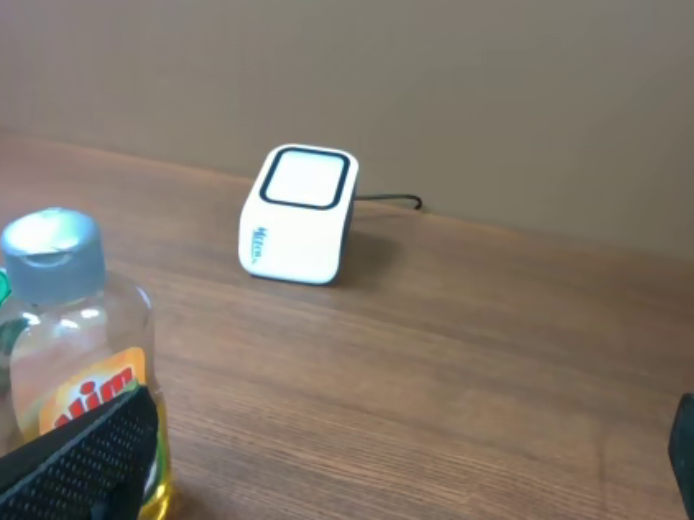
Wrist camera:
The approach depth from the fingertips to the yellow bottle @ [66, 338] is about 8.7 centimetres.
For the fingers to line up with the yellow bottle @ [66, 338], the hand should shift 12.9 centimetres to the left.
